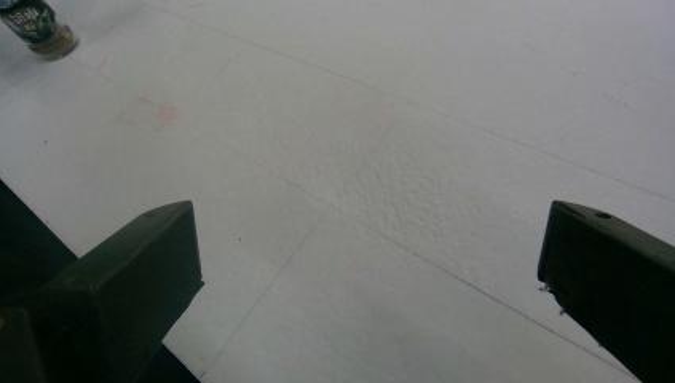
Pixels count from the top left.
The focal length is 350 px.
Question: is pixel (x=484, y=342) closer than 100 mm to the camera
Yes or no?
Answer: no

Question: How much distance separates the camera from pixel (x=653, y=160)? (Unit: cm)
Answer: About 19.0 cm from the camera.

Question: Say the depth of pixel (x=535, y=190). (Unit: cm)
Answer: Pixel (x=535, y=190) sits about 19.0 cm away.

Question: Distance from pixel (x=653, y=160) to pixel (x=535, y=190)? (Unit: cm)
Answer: Approximately 6.7 cm.

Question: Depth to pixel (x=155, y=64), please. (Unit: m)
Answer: Pixel (x=155, y=64) sits about 0.295 m away.

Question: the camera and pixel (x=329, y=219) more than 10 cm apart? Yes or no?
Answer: yes

